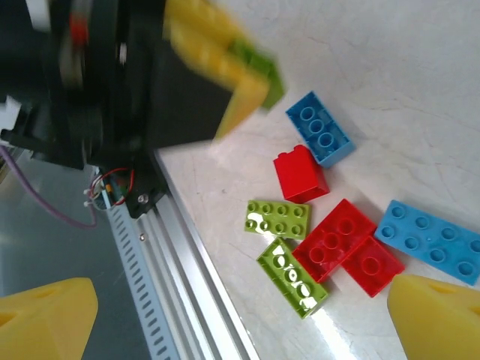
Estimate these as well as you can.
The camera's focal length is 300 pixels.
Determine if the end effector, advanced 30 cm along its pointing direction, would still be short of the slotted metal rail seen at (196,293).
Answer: no
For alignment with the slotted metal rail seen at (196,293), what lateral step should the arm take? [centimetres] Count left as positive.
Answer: +4.6
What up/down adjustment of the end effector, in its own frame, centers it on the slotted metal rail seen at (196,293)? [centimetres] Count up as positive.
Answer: -17.9
